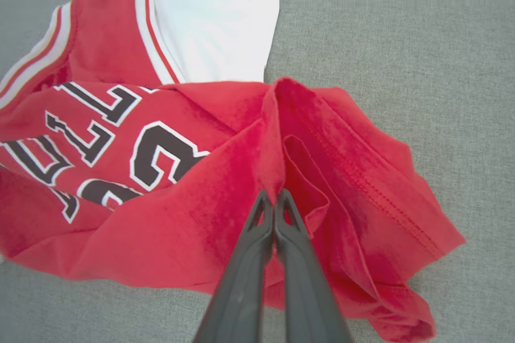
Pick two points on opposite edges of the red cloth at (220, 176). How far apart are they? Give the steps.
Actual size ≈ 12.5 cm
Edges: (199, 291), (239, 83)
Size in pixels = √((239 - 199)² + (291 - 83)²) = 212 px
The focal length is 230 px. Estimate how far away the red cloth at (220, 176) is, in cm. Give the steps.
Distance from the camera = focal length × actual size / size in pixels = 230 × 12.5 / 212 = 13.6 cm
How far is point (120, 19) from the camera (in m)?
0.185
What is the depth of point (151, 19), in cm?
18.5
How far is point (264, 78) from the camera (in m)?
0.173
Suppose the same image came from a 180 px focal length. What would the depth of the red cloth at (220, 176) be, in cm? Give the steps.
Distance from the camera = focal length × actual size / size in pixels = 180 × 12.5 / 212 = 10.6 cm
